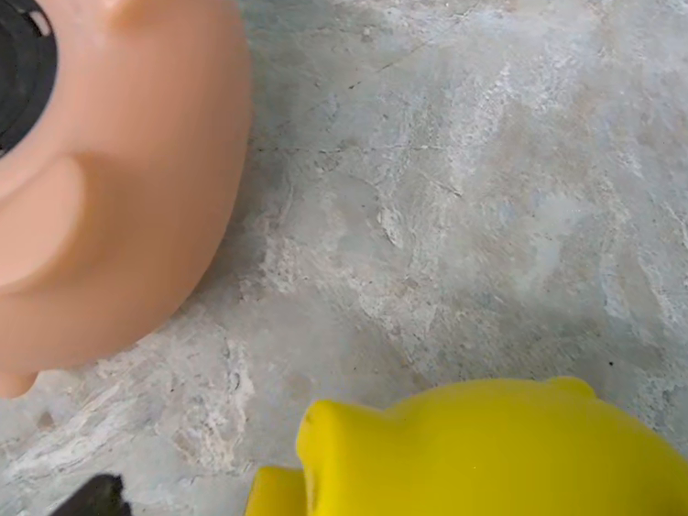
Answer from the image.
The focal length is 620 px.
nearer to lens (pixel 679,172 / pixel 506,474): pixel 506,474
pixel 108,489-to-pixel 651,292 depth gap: 0.116 meters
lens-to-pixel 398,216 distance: 0.223 meters
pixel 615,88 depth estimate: 0.252 meters
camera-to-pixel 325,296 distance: 0.210 meters
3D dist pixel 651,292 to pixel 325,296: 0.117 meters
